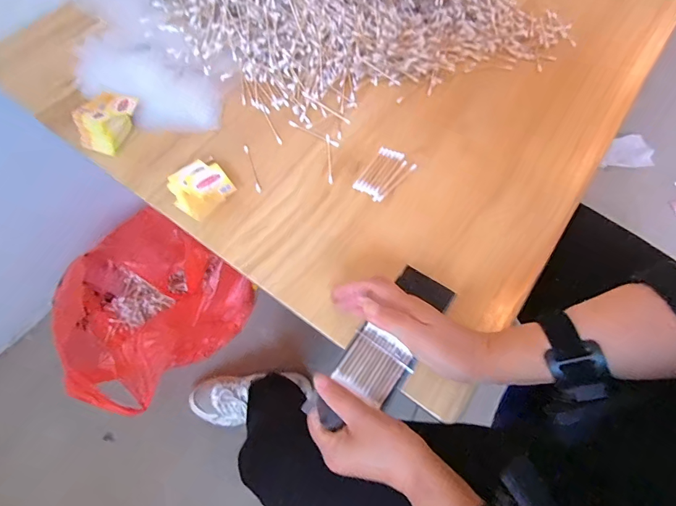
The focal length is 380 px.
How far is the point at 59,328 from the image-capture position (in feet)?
2.40

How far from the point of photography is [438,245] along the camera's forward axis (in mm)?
411

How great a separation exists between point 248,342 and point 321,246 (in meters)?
0.59

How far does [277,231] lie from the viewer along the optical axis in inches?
16.77

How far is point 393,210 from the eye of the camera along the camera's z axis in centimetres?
43.3

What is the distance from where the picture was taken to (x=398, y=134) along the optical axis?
0.48m

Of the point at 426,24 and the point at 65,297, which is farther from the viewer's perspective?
the point at 65,297

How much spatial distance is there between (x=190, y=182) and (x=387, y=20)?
1.136ft

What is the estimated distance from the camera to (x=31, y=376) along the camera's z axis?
2.924ft

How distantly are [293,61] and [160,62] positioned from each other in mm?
180

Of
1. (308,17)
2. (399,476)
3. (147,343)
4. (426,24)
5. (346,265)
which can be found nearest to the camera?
(399,476)

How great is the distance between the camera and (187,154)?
0.46 m

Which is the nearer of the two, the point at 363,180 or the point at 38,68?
the point at 363,180

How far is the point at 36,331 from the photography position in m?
0.94

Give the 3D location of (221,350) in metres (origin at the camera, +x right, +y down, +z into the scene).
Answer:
(-0.275, 0.231, 0.898)

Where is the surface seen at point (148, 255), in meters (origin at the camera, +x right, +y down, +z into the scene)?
(-0.448, 0.005, 0.902)

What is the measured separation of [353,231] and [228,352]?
610 millimetres

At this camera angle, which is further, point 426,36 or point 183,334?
point 183,334

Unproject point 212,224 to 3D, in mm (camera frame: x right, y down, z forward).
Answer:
(-140, -32, 425)

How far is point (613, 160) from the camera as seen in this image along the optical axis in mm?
1135

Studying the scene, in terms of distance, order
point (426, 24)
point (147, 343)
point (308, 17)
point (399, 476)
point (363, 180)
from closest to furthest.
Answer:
point (399, 476) → point (363, 180) → point (308, 17) → point (426, 24) → point (147, 343)

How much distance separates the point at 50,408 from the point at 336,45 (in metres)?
1.00

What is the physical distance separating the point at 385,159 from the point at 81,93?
0.41m
